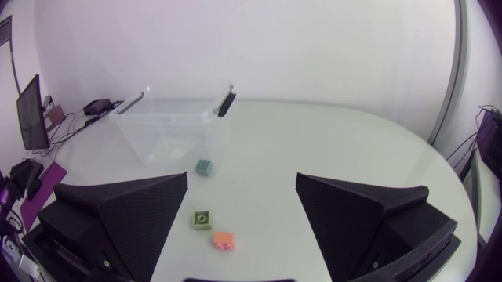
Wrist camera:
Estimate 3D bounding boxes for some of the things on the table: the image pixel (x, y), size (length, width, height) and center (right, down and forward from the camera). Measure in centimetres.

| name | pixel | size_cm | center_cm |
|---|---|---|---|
| orange toy block | [223, 240] | [3.3, 2.4, 3.1] | [-4.1, 17.4, 26.7] |
| green toy block | [201, 221] | [3.6, 3.3, 2.4] | [-8.8, 15.3, 30.4] |
| green toy block | [203, 168] | [3.8, 1.3, 4.2] | [-10.8, 6.7, 40.1] |

